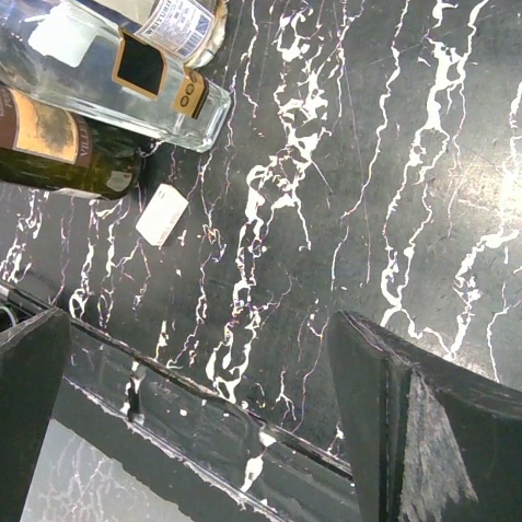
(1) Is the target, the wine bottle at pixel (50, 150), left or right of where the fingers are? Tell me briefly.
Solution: Going by the photo, left.
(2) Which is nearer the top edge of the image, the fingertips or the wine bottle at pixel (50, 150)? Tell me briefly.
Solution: The wine bottle at pixel (50, 150) is nearer the top of the image than the fingertips.
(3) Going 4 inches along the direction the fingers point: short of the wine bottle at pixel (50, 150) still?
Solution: Yes
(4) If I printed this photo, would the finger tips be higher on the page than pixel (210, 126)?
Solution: No.
